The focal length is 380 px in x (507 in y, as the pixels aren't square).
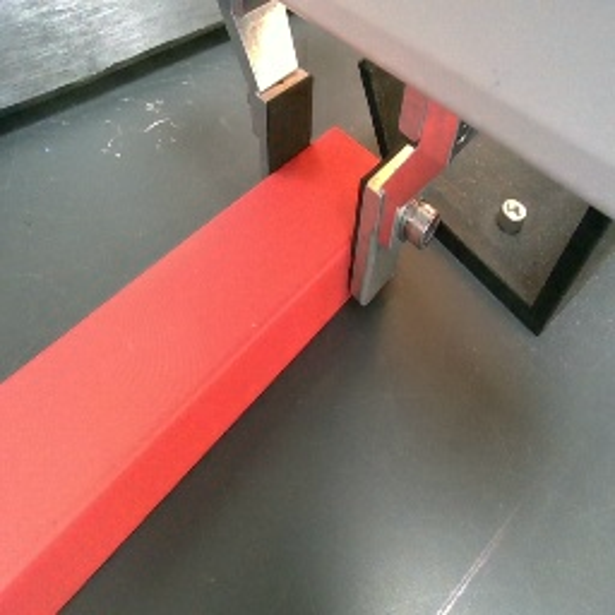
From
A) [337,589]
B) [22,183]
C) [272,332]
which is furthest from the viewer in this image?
[22,183]

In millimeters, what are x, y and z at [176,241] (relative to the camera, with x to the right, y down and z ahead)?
(-53, -22, 162)

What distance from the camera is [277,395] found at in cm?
12.7

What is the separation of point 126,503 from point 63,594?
0.072 ft

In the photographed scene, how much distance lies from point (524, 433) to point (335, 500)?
0.064 m

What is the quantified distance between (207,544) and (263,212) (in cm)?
8.4

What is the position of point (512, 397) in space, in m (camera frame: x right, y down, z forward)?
(0.072, 0.022, 0.127)

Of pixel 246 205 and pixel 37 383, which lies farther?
pixel 246 205

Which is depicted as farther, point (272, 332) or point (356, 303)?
point (356, 303)

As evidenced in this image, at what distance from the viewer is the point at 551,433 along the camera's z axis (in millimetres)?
121

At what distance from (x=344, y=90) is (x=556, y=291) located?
14.5 cm

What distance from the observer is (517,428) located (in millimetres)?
122

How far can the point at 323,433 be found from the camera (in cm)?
12.1

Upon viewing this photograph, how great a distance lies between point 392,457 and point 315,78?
0.179 metres

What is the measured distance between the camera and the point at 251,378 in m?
0.122

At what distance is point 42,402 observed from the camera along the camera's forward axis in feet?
0.341

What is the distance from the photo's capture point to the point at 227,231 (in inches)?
5.23

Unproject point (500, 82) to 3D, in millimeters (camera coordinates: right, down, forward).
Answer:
(32, -28, 60)

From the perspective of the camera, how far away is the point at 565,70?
0.053 metres

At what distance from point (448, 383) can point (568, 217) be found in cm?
8.4

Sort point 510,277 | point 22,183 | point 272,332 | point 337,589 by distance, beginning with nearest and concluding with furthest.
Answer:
1. point 337,589
2. point 272,332
3. point 510,277
4. point 22,183

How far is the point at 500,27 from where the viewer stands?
58 millimetres

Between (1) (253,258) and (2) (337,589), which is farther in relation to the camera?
(1) (253,258)
